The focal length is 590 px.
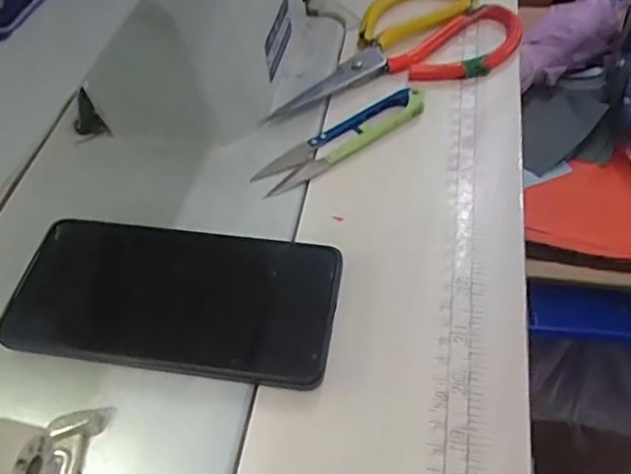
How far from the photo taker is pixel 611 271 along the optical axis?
56.1cm

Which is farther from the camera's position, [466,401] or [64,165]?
[64,165]

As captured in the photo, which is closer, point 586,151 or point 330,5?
point 330,5

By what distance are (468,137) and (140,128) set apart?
0.206 metres

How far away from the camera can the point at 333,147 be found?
362mm

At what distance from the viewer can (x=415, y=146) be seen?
359mm

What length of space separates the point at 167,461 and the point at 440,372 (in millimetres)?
129

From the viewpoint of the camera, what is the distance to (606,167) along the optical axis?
2.104 ft

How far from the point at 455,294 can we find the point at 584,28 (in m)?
0.628

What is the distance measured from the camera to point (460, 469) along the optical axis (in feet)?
0.815

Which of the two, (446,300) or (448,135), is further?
(448,135)

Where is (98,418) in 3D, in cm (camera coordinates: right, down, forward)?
(-9.9, 8.3, 27.0)

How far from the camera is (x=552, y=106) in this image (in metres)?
0.722

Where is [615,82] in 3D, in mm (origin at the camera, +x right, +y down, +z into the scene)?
(344, -177, 677)

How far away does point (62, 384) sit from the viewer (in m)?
0.284

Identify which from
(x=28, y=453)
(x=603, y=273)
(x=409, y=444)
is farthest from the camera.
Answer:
(x=603, y=273)

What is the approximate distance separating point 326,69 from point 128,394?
0.250 metres

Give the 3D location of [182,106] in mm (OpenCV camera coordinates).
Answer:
(-78, -77, 347)

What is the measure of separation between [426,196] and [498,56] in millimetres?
148

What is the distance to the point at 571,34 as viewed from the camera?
0.754 m

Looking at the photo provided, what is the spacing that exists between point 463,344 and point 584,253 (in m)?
0.359

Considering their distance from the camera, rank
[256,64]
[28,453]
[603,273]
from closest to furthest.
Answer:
[28,453], [256,64], [603,273]

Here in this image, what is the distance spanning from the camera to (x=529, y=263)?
57.4cm
